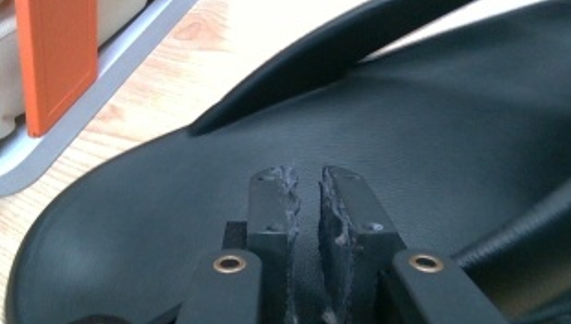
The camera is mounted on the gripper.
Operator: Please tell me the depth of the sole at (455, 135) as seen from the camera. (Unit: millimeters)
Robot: 140
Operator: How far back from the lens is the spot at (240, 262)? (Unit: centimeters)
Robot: 7.0
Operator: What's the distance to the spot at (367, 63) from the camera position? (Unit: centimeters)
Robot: 17.3
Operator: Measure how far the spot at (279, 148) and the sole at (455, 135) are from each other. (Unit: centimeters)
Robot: 6.3
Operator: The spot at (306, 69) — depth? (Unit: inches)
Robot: 6.5
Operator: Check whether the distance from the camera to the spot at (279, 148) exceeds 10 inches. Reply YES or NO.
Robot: NO
